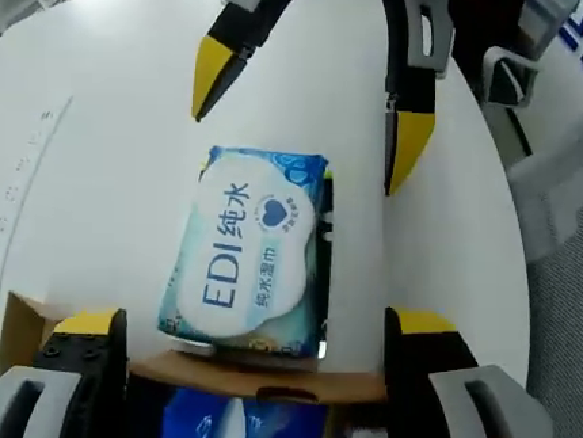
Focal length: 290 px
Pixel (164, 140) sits 26 cm from the camera.
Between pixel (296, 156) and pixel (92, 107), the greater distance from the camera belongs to pixel (92, 107).
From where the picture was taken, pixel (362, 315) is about 21 cm away.
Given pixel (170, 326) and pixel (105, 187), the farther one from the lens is pixel (105, 187).
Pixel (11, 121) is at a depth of 27 cm.
